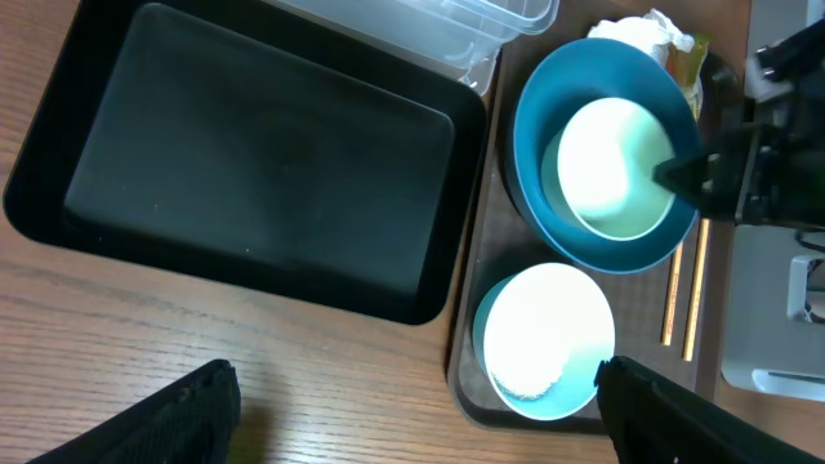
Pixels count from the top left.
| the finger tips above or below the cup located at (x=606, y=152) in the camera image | below |
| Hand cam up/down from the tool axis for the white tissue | up |
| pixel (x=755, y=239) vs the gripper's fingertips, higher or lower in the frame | higher |
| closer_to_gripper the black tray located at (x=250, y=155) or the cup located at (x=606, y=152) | the black tray |
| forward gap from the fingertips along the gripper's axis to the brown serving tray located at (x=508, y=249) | 25.2 centimetres |
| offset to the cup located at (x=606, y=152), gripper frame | right by 17.8 centimetres, down by 3.3 centimetres, forward by 31.3 centimetres |
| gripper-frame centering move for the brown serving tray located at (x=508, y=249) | right by 8.1 centimetres, down by 10.3 centimetres |
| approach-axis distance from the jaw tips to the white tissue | 35.8 centimetres |
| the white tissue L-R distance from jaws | right by 21.7 centimetres |
